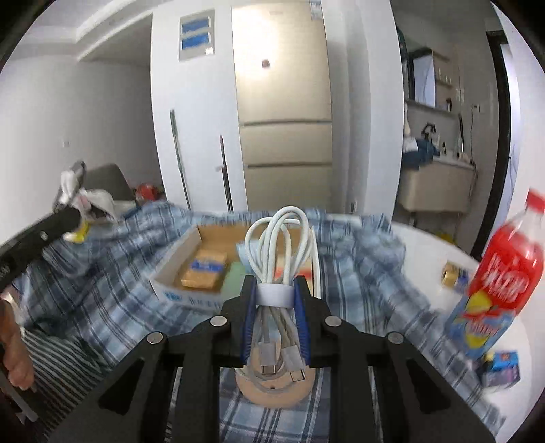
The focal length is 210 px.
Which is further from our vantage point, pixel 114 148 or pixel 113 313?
pixel 114 148

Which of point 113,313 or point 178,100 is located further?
point 178,100

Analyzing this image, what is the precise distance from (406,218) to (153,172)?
3.76 m

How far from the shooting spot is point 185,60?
1249 mm

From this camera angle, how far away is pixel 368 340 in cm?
6.6

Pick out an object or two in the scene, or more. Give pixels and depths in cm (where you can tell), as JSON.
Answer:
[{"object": "red soda bottle", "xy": [503, 272]}, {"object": "gold can", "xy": [453, 274]}, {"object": "small blue carton", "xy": [501, 371]}, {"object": "round tan disc", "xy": [272, 395]}, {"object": "yellow packet", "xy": [204, 269], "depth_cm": 32.7}, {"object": "open cardboard box", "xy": [177, 292], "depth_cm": 26.0}]

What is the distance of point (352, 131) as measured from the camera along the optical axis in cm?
143.5

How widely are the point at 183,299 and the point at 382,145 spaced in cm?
133.2

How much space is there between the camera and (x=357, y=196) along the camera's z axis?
147.7cm

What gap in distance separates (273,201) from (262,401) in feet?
3.87

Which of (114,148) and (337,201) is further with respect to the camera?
(114,148)

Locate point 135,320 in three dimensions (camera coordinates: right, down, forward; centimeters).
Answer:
(-20.8, 14.2, 24.6)

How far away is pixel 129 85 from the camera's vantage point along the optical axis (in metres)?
2.18

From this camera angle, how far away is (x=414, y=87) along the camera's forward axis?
49.83 inches

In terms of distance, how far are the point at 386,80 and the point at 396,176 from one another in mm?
644

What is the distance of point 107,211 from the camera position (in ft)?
1.46

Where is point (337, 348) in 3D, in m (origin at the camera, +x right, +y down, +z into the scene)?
(0.024, 0.043, 0.064)

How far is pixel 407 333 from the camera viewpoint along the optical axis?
0.565 ft
